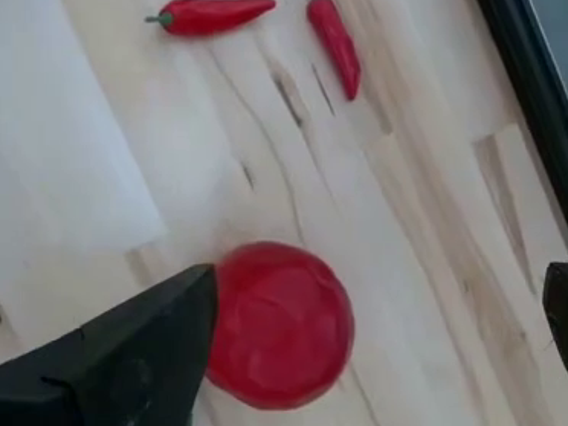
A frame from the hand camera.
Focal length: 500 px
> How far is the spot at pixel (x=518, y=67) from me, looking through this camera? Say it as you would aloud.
twenty-nine centimetres
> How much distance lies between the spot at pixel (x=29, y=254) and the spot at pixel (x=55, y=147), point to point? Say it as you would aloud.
five centimetres
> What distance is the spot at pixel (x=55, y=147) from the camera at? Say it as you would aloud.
twenty-two centimetres
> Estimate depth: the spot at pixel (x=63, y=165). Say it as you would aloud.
twenty-two centimetres
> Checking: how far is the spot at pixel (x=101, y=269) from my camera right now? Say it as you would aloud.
twenty-two centimetres
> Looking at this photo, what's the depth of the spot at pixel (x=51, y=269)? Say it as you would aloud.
twenty-one centimetres
